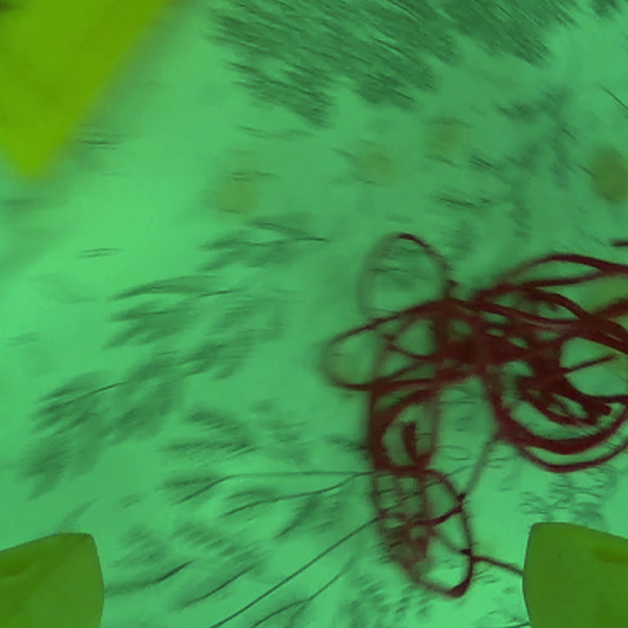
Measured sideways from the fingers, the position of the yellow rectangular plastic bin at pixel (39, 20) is 5.9 centimeters to the left.
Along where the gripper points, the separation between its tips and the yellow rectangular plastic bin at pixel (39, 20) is 8.6 centimeters.
